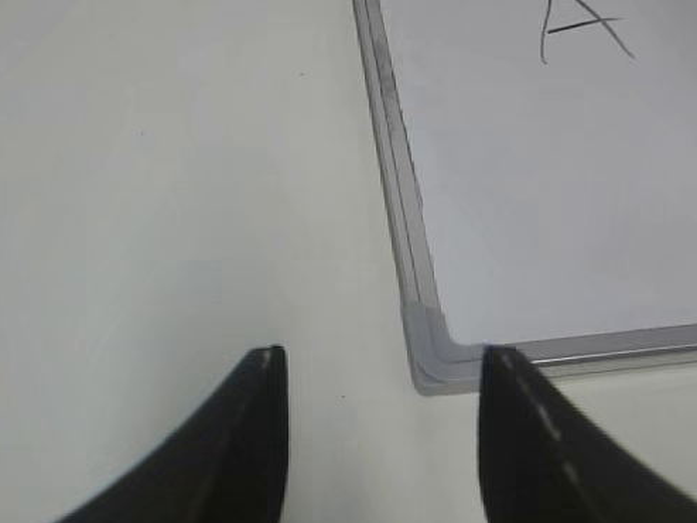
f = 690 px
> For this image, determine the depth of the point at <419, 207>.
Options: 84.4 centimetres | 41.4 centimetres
41.4 centimetres
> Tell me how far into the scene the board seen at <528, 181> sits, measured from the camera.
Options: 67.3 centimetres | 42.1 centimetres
42.1 centimetres
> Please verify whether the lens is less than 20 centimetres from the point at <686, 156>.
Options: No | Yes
No
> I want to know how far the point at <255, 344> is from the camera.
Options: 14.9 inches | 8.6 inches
14.9 inches
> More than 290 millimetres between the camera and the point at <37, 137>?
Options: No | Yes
Yes
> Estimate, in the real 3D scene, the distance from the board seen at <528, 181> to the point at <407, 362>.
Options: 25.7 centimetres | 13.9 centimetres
13.9 centimetres
